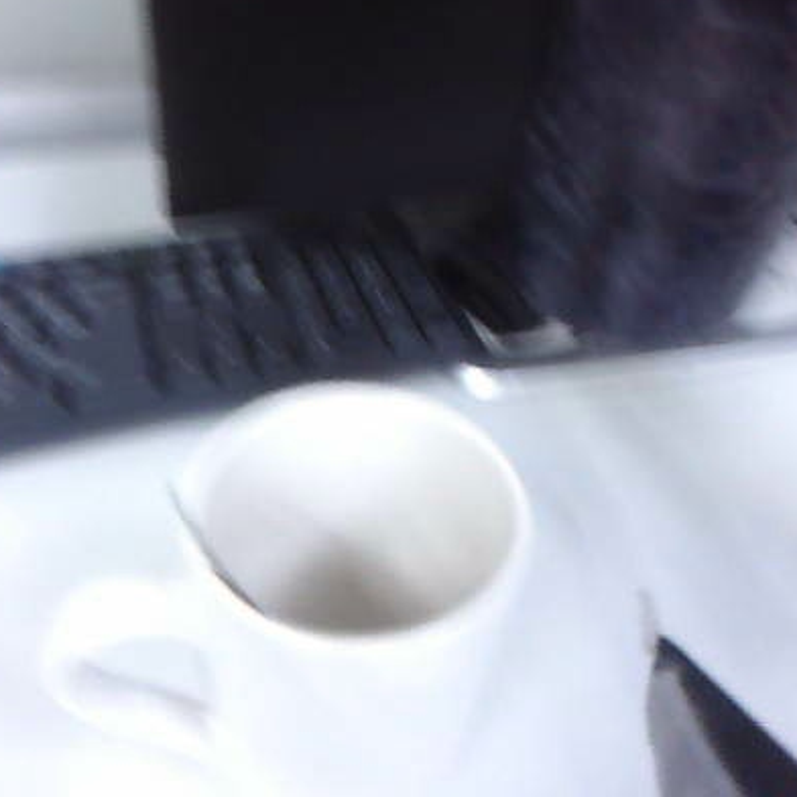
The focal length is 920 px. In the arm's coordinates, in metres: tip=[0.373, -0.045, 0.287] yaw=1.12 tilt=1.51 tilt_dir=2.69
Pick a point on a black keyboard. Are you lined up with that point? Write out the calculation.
Black keyboard: at (17, 350)
Where the gripper would land, going straight down: below the picture
Offset right in the picture ≈ -0.150 m
Offset up in the picture ≈ 0.281 m
Picture right, in the arm's axes = (cos(yaw), sin(yaw)) = (cos(1.12), sin(1.12)) = (0.436, 0.900)
Picture up, in the arm's axes = (-sin(yaw), cos(yaw)) = (-0.900, 0.436)
Move = offset right × picture right + offset up × picture up = -0.150 × (0.436, 0.900) + 0.281 × (-0.900, 0.436) = (-0.318, -0.012) m
Target = tip + move = (0.373, -0.045) + (-0.318, -0.012) = (0.055, -0.057) m
Distance to move = √((-0.318)² + (-0.012)²) = 0.318 m
Lined up (within 0.02 m)? 0.318 ≥ 0.02, so no
